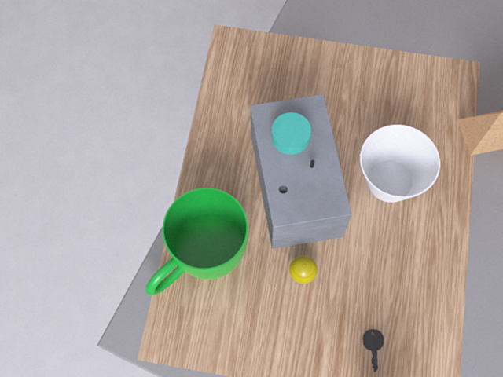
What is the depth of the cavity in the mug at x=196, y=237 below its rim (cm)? 6.3 cm
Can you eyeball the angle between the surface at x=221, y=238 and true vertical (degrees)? 90 degrees
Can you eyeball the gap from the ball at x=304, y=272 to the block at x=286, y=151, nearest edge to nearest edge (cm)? 1.7 cm
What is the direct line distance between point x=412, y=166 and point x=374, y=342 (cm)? 20.1 cm
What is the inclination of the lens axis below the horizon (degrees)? 69 degrees
